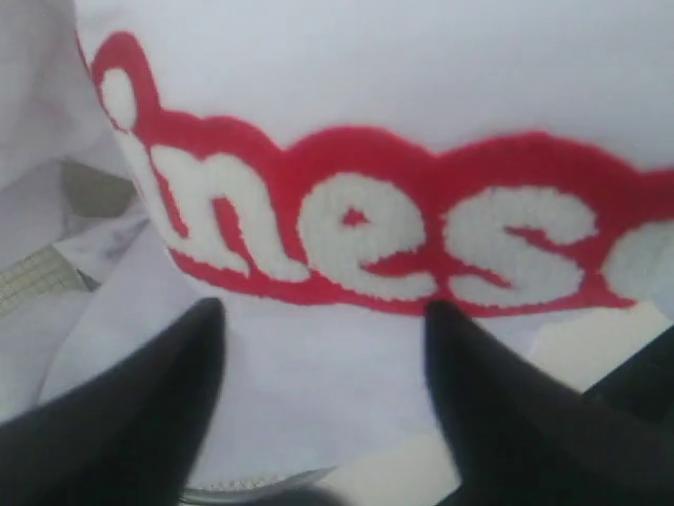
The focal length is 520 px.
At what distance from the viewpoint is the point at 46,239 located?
0.288 metres

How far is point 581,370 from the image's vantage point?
15.82 inches

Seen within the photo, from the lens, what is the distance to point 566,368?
1.299ft

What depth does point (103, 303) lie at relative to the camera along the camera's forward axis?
0.294 metres

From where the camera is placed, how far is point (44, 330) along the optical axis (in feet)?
0.928

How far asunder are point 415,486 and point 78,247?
0.839ft

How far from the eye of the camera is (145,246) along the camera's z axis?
0.304 m

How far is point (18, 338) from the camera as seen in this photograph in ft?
0.914

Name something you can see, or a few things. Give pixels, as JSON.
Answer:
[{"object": "red banner", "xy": [399, 222]}]

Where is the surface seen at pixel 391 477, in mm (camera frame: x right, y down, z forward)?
(35, 159, 335)

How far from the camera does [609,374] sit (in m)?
0.413

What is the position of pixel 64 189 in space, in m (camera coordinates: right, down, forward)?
(-0.152, -0.023, 0.293)

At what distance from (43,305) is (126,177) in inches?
3.25

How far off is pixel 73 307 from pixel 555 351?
13.01 inches

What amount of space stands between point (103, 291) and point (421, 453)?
0.224 meters
